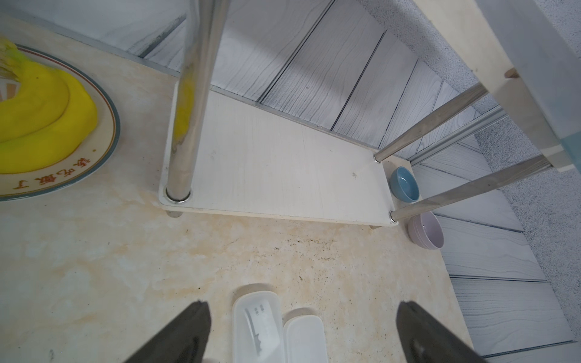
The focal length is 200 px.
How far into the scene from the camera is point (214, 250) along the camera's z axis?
1.035 feet

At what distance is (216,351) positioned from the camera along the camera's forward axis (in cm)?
27.2

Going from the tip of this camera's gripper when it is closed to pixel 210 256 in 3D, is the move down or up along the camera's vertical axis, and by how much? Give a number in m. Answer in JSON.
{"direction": "down", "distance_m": 0.041}

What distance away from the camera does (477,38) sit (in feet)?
0.342

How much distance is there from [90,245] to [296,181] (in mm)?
289

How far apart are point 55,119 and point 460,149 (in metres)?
0.974

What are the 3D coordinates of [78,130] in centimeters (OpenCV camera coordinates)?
(-26.0, -6.9, 24.2)

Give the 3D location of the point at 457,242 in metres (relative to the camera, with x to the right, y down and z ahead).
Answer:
(0.541, 0.157, 0.688)

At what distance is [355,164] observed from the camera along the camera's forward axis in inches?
19.41

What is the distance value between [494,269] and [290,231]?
0.656m

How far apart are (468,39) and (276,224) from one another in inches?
13.41

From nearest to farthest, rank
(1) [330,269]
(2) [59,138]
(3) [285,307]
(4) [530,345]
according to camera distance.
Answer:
(2) [59,138] < (3) [285,307] < (1) [330,269] < (4) [530,345]

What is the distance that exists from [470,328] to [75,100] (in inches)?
40.23

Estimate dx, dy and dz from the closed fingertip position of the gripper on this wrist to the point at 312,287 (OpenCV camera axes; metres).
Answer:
(0.028, 0.117, 0.290)

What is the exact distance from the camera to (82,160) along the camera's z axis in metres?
0.258

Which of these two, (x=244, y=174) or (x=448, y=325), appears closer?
(x=244, y=174)

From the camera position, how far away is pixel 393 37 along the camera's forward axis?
430 millimetres

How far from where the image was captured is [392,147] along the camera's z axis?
51.5 cm

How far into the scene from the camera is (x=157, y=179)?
0.307 meters

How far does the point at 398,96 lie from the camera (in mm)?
572

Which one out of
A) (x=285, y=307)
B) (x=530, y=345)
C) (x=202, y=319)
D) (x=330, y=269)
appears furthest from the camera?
(x=530, y=345)

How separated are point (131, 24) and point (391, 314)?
72.0 centimetres

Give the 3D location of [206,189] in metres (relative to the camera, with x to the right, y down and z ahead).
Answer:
(-0.125, -0.004, 0.278)

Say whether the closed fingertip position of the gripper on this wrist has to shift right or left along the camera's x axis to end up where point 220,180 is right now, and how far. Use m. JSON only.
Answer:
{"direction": "left", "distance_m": 0.112}

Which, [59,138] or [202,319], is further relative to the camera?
[59,138]

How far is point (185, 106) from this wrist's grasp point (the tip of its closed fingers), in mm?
140
